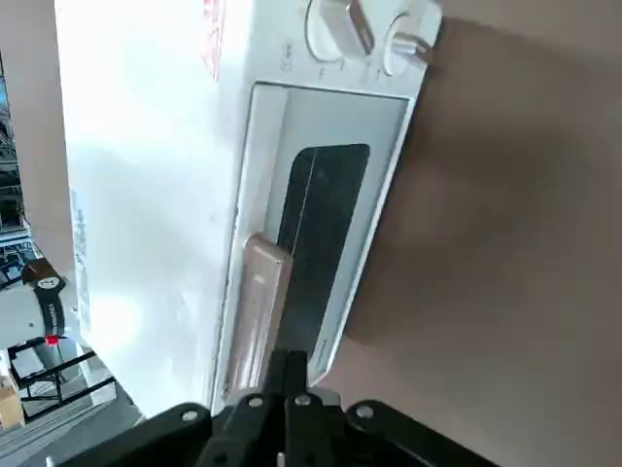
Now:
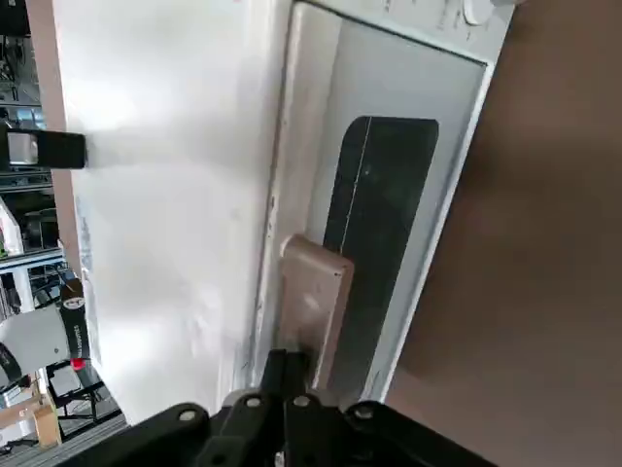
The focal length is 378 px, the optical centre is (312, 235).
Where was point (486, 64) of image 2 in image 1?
[408, 99]
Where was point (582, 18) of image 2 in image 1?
[478, 70]
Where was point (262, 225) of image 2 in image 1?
[231, 227]
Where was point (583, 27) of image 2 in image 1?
[478, 76]
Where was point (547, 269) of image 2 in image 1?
[454, 257]
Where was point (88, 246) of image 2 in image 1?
[83, 233]
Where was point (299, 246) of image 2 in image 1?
[254, 240]
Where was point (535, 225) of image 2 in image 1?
[446, 223]
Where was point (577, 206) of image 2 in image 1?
[474, 210]
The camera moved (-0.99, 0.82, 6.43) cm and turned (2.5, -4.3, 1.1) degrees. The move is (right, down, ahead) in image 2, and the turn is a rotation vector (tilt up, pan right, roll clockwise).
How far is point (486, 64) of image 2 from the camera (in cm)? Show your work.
In image 1: (408, 99)
Lens distortion: small
Without the rotation = (408, 99) rotated by (-2.5, 4.3, -1.1) degrees = (435, 113)
Disparity in x = 435 - 486 = -51 px
Pixels from centre = 435 - 312 = 123 px
Depth = (focal length * move right - pixels from centre * move ahead) / disparity = (378 * (-0.99) - 123 * 6.43) / (-51) = (-374.22 - 790.89) / (-51) = -1165.11 / (-51) = 22.8 cm
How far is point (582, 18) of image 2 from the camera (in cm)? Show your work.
In image 1: (478, 70)
Lens distortion: small
Without the rotation = (478, 70) rotated by (-2.5, 4.3, -1.1) degrees = (506, 80)
Disparity in x = 506 - 582 = -76 px
Pixels from centre = 506 - 312 = 194 px
Depth = (focal length * move right - pixels from centre * move ahead) / disparity = (378 * (-0.99) - 194 * 6.43) / (-76) = (-374.22 - 1247.42) / (-76) = -1621.64 / (-76) = 21.3 cm
